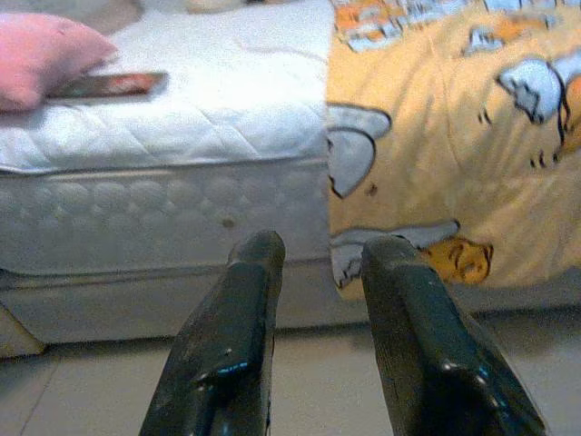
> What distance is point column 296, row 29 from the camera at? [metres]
I'd estimate 0.904 metres.
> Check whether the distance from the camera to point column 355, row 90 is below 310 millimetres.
no
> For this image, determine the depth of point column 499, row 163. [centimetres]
Looks like 58.8 centimetres.
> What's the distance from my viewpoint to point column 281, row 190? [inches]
Looks like 24.9 inches.
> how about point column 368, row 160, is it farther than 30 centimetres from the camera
yes
